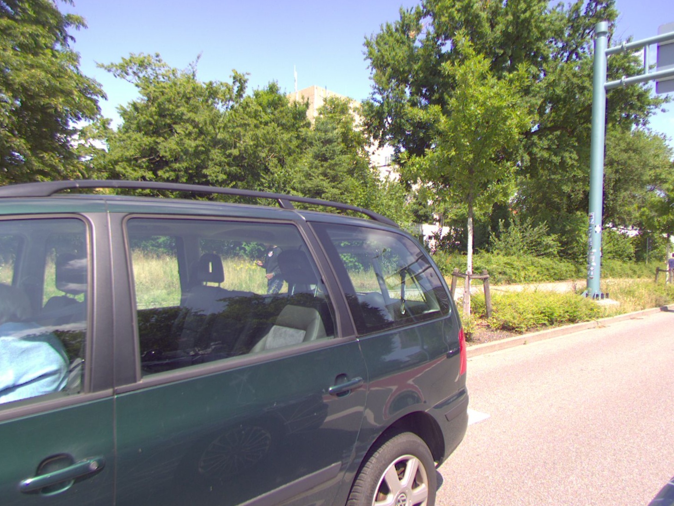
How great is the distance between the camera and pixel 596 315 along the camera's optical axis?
1142cm

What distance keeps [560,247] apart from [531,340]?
719 inches

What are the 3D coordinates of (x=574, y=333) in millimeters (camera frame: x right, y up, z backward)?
(4711, -1550, -9356)

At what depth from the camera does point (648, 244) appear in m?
37.4

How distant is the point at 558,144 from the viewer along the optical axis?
79.1ft

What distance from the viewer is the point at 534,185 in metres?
39.7

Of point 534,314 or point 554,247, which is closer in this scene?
point 534,314

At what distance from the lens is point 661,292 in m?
15.2

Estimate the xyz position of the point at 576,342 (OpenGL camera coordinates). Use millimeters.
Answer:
(4262, -1546, -8399)

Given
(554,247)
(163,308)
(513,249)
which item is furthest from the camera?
(554,247)

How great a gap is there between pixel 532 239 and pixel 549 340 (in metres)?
17.5

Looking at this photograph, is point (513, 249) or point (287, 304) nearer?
point (287, 304)

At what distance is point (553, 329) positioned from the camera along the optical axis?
9246 millimetres

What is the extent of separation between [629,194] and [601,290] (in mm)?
22955

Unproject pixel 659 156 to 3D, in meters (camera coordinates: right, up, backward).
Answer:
(26.54, 7.63, -39.26)

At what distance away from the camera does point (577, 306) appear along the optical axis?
34.6ft

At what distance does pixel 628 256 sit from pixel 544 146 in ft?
52.9

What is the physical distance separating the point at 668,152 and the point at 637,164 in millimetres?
9661

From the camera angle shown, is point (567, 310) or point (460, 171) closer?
point (460, 171)

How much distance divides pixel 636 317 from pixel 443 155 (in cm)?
745

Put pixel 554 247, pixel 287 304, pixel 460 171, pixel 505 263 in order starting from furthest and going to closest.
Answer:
pixel 554 247, pixel 505 263, pixel 460 171, pixel 287 304

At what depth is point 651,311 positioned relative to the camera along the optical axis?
525 inches

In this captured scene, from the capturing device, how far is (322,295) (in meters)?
3.65
